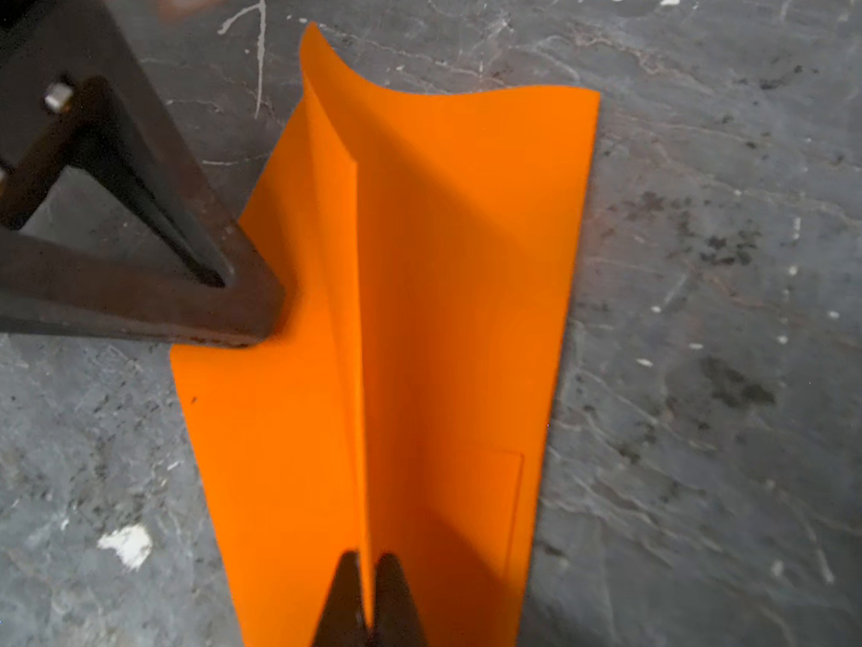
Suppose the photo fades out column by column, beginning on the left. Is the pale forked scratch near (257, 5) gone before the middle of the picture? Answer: yes
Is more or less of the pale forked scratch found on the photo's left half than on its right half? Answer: more
